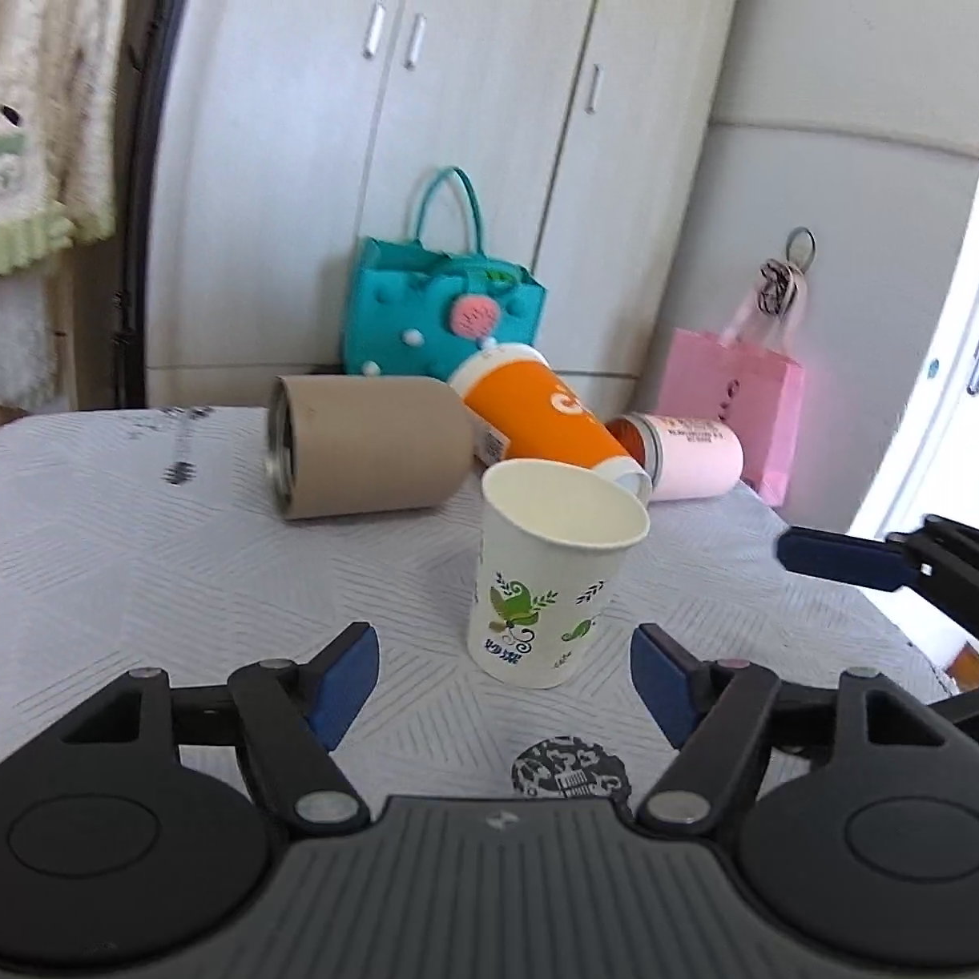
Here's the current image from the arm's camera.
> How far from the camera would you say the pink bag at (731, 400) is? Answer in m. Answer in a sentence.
From the viewpoint of this photo, the pink bag at (731, 400) is 1.01 m away.
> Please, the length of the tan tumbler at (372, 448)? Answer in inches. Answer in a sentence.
Taking its longest dimension, the tan tumbler at (372, 448) measures about 5 in.
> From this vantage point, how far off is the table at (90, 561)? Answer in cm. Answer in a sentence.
From where the picture was taken, the table at (90, 561) is about 24 cm away.
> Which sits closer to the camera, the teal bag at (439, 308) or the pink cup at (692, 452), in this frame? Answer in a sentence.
Weighing the teal bag at (439, 308) against the pink cup at (692, 452) for camera distance, the nearer is the pink cup.
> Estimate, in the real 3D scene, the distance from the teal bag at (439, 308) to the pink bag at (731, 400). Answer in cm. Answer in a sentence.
The distance separating the teal bag at (439, 308) and the pink bag at (731, 400) is roughly 54 cm.
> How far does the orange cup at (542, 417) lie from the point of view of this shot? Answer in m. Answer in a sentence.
In this image, the depth of the orange cup at (542, 417) is roughly 0.36 m.
